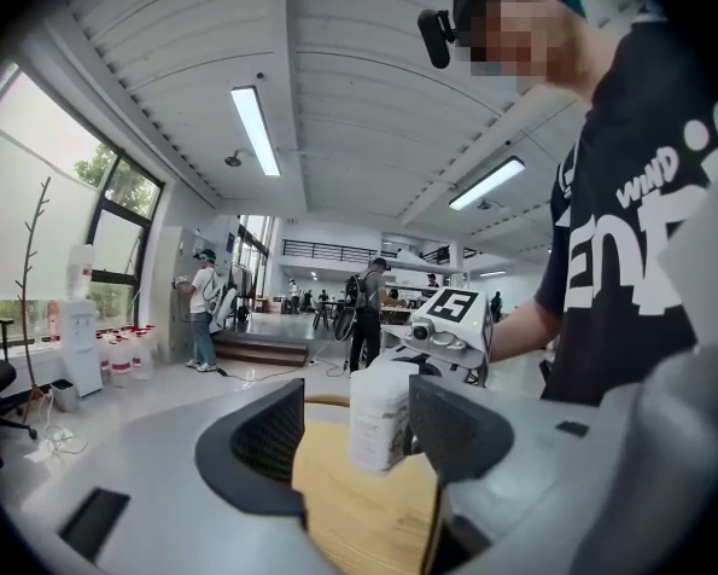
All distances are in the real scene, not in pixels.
[INFO] point (468, 150) to point (425, 191) dist: 103 centimetres.
[INFO] point (505, 261) camera depth: 399 centimetres.
[INFO] point (303, 207) depth estimate: 310 centimetres.
[INFO] point (194, 238) z-depth: 206 centimetres.
[INFO] point (425, 191) z distance from camera: 259 centimetres.
[INFO] farther from viewpoint point (437, 197) vs point (344, 436): Point (437, 197).
[INFO] range to point (468, 150): 159 centimetres.
[INFO] point (505, 261)–point (194, 238) distance: 650 centimetres.
